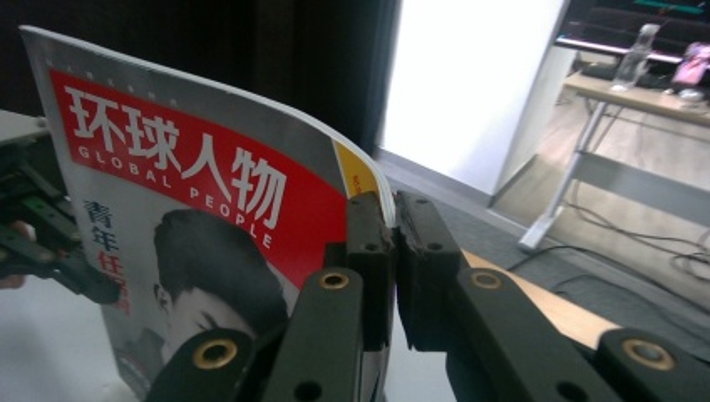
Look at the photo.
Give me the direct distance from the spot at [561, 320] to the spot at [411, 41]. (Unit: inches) roughly 64.6 inches
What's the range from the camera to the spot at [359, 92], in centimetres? Around 162.1 centimetres.
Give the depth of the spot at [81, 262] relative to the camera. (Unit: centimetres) It's 23.3 centimetres away.
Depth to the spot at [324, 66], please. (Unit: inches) The spot at [324, 66] sits about 65.3 inches away.
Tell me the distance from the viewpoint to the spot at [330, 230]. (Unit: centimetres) Depth: 13.5 centimetres.
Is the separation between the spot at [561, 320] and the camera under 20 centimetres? no
